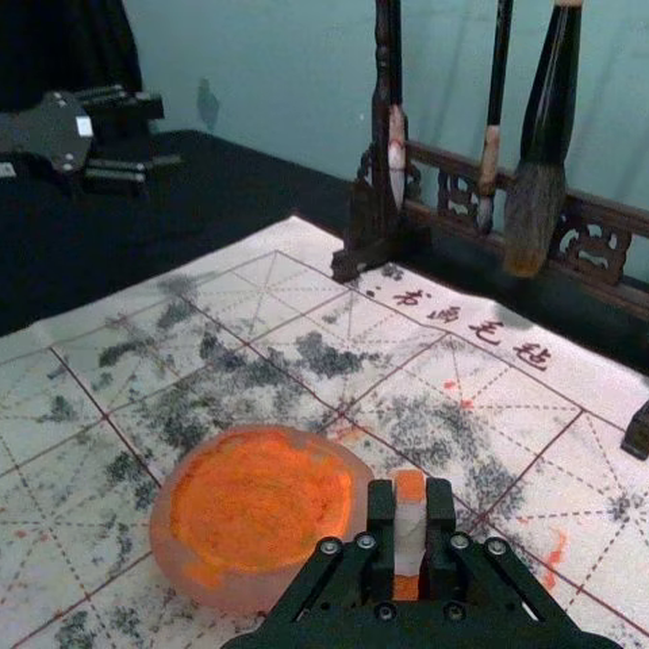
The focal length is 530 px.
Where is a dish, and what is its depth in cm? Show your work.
Pixel: (349, 468)
Edges: (170, 580), (335, 442)
Apparent size = √((335 - 170)² + (580 - 442)²) = 215 px
Physical size ≈ 9.1 cm
Distance = focal length × physical size / apparent size = 530 × 9.1 / 215 = 22.4 cm
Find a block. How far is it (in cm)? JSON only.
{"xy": [409, 533], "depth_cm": 15.7}
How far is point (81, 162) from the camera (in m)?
0.336
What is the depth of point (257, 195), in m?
0.594
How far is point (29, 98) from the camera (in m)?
0.861
